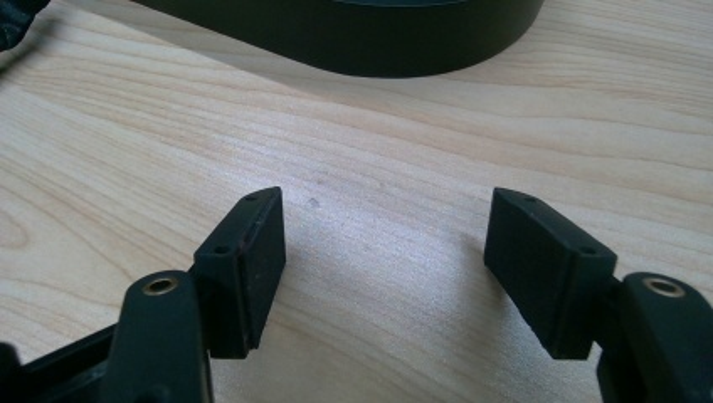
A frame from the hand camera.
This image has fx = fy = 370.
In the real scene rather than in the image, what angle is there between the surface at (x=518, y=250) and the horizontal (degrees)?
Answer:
83
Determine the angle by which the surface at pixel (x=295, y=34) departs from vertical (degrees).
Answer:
4
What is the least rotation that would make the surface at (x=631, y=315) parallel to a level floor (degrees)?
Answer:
87
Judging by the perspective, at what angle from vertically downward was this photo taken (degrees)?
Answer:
29
